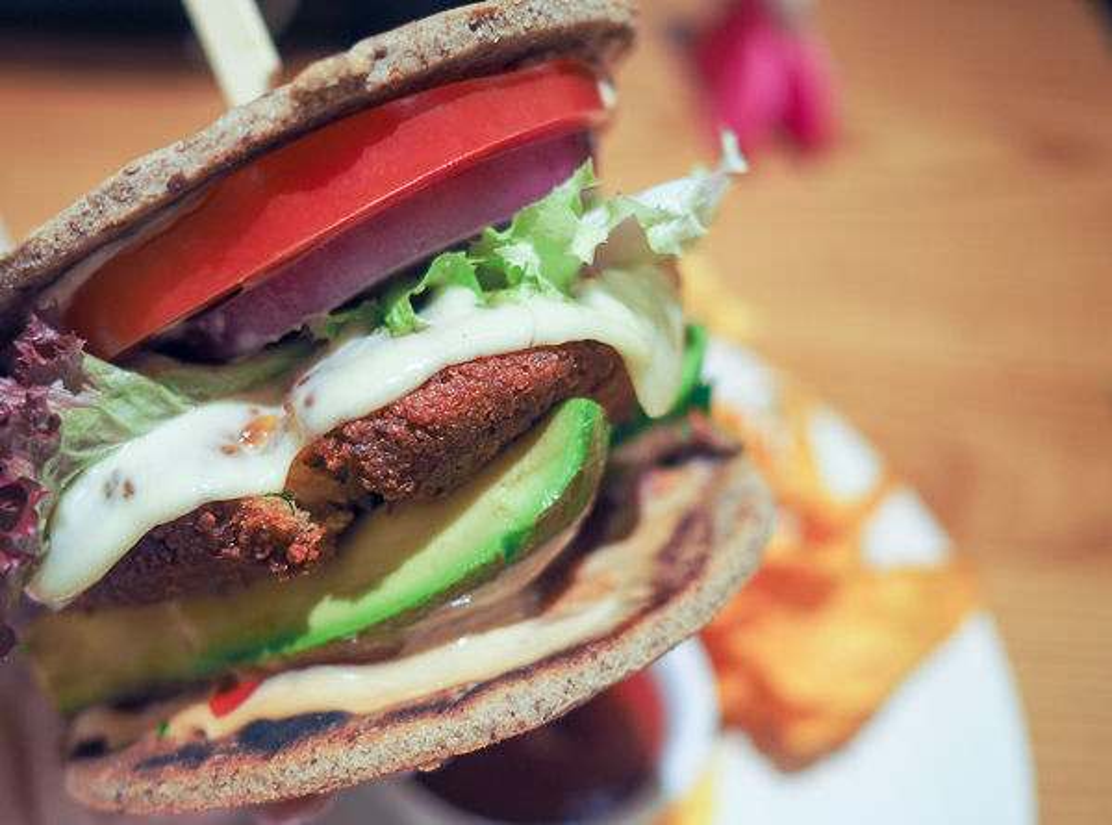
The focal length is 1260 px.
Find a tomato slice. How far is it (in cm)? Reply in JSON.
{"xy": [319, 195], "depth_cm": 15.8}
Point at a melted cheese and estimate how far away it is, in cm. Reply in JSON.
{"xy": [336, 399], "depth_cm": 16.1}
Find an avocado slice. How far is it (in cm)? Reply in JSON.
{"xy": [347, 588], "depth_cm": 17.6}
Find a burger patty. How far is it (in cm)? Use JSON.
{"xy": [366, 469], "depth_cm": 16.4}
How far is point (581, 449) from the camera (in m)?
0.169
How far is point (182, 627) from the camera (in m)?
0.186
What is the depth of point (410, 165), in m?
0.159
